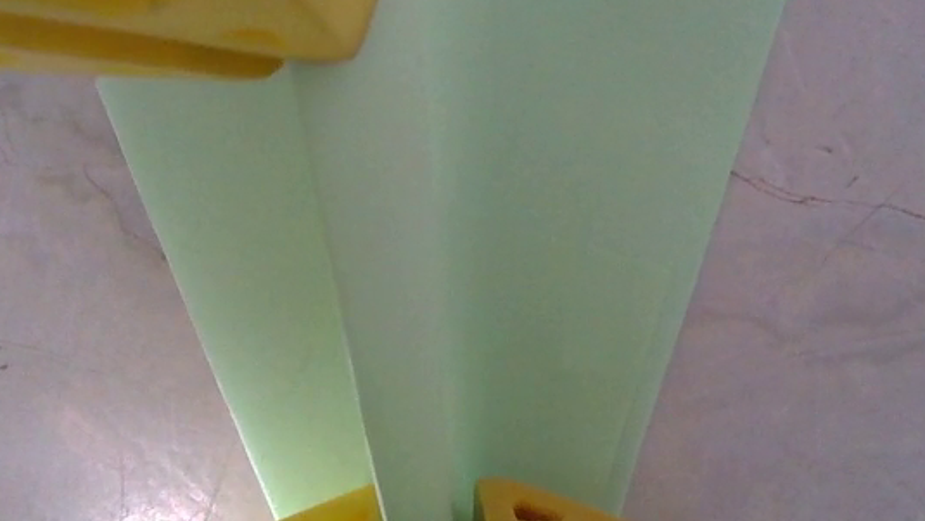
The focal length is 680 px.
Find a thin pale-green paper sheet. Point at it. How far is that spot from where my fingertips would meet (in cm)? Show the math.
Where the fingertips would meet: pixel (440, 519), depth: about 9.3 cm
Thin pale-green paper sheet: pixel (484, 199), depth: about 9.6 cm
Ahead = object depth - fingertip depth = 9.6 - 9.3 = 0.3 cm
Right of the fingertips: about 0.6 cm
Down from the fingertips: about -4.4 cm
Straight-line distance = sqrt(ahead^2 + right^2 + down^2) = sqrt(0.3^2 + 0.6^2 + (-4.4)^2) = 4.5 cm
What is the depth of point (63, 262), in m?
0.11
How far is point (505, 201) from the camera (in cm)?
9.6
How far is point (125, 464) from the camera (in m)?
0.10
